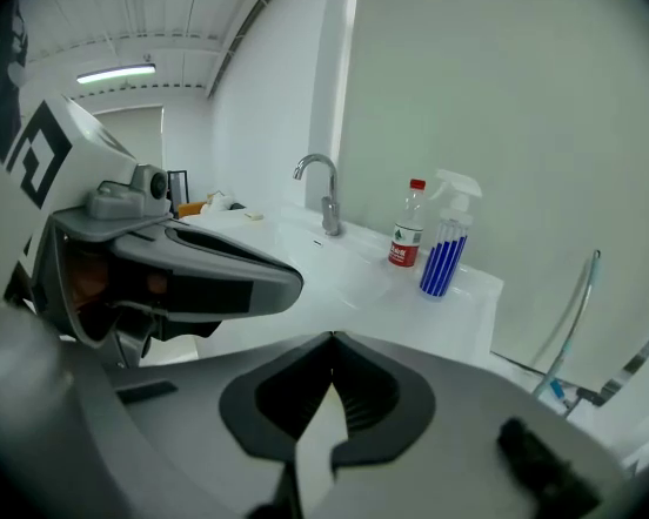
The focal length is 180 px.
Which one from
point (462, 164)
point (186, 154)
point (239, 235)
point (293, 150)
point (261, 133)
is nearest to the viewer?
point (462, 164)

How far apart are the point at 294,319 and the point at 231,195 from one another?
2028 mm

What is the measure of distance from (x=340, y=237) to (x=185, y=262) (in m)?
0.537

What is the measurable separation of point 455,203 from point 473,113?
0.420 meters

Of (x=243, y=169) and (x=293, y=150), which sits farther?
(x=243, y=169)

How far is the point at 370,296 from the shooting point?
432mm

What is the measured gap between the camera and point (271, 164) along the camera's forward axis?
3.307 feet

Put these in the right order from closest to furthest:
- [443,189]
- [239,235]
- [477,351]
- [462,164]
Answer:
1. [477,351]
2. [443,189]
3. [462,164]
4. [239,235]

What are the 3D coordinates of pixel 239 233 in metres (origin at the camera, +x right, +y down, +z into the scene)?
(-0.354, -0.106, 0.694)

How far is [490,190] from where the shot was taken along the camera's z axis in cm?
38.3

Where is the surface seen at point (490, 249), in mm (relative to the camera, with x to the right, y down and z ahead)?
(520, -23, 428)

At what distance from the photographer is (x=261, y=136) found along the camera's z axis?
3.417 feet

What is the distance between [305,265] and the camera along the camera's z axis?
0.647m

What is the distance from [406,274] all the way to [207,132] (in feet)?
15.004

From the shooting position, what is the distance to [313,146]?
0.709m

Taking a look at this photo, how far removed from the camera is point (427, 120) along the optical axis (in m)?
0.447

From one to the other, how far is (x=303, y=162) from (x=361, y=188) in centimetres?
36.8

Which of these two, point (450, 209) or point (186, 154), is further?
point (186, 154)

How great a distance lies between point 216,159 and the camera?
239.6cm

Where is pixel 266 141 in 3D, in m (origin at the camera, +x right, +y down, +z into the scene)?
(-0.390, -0.767, 0.996)

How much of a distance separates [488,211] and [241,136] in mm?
1887

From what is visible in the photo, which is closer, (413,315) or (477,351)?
(477,351)

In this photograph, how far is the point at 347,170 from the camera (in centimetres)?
76.7
